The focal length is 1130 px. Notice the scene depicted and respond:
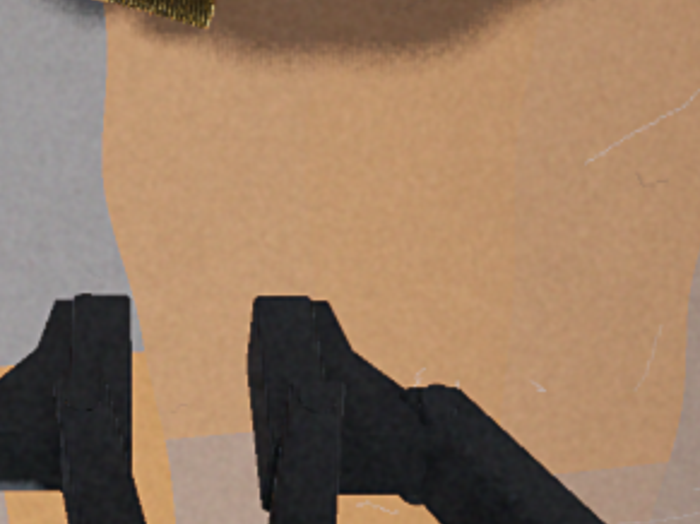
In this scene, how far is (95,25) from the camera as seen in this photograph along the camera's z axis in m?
0.190

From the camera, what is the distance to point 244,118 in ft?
0.678

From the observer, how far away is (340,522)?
0.280 metres

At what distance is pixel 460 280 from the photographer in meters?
0.239

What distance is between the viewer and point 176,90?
0.657 feet
